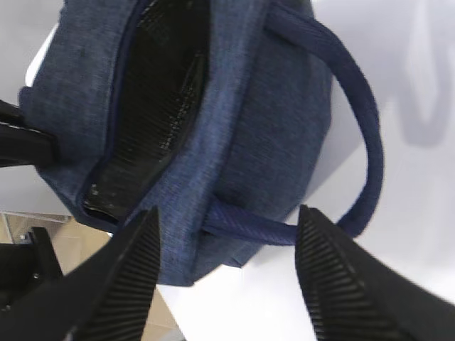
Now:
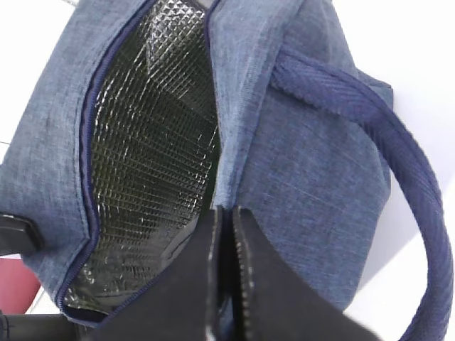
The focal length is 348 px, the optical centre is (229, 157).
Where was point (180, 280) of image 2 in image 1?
on the gripper
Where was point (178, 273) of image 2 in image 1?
on the gripper
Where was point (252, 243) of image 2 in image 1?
on the gripper
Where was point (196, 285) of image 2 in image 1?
on the gripper
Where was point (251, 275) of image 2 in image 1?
on the gripper
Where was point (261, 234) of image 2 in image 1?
on the gripper
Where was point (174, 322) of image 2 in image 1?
on the gripper
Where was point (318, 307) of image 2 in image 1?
on the gripper
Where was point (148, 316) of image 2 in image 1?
on the gripper
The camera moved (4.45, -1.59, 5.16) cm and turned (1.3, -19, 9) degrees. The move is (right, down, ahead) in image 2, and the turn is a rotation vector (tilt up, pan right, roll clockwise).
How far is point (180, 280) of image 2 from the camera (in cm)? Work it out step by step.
Match in image 1: it moves with the camera, so can't triangulate
Depth by eye ≈ 7.6 cm
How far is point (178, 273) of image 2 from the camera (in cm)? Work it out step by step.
Match in image 1: it moves with the camera, so can't triangulate
Depth by eye ≈ 7.8 cm
